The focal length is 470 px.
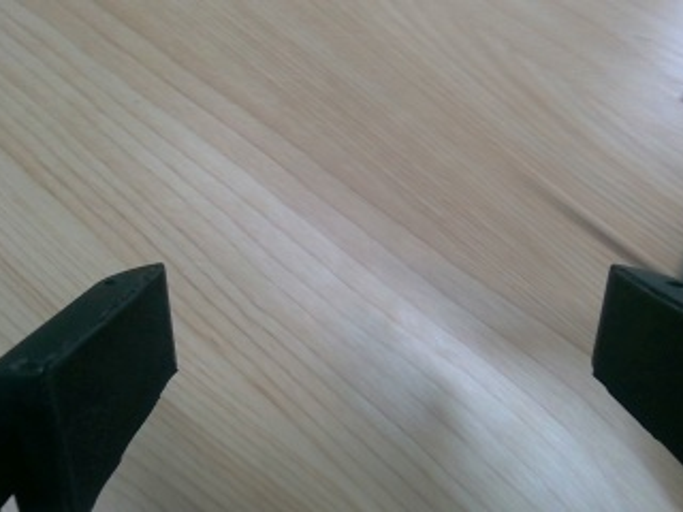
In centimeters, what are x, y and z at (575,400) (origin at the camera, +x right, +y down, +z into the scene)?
(7.6, 4.7, 15.0)

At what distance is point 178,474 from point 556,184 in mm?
167

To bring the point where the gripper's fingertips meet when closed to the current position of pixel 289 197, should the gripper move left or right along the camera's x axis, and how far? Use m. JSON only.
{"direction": "left", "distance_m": 0.028}

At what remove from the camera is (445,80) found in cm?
19.7

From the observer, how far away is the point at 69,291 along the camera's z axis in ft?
0.511

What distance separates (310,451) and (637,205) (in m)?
0.151

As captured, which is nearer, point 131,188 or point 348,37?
point 131,188

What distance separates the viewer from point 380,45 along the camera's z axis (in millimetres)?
203

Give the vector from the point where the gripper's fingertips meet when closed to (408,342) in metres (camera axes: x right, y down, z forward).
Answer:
(0.014, 0.022, 0.042)

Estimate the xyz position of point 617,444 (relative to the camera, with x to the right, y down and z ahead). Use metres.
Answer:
(0.087, 0.060, 0.145)

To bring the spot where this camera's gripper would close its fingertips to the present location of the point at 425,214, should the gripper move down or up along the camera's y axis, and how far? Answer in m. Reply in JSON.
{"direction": "up", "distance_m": 0.022}

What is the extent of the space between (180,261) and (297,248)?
41mm

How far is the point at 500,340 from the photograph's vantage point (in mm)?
156

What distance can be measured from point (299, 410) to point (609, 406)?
0.328 ft

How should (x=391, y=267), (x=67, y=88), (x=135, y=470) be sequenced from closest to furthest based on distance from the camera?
(x=135, y=470), (x=391, y=267), (x=67, y=88)

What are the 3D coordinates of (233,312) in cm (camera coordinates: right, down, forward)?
(-3.6, 1.9, 15.6)

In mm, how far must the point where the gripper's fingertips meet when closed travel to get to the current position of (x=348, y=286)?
49

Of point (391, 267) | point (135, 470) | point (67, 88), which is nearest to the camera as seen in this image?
point (135, 470)

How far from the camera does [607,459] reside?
0.470ft

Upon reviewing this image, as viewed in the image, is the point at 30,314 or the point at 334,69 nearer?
the point at 30,314

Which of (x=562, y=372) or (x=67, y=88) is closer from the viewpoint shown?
(x=562, y=372)

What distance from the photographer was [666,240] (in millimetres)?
173

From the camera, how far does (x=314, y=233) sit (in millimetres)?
168

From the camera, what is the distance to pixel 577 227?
0.570 feet

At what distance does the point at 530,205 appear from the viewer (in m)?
0.176

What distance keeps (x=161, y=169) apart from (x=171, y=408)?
0.087 metres
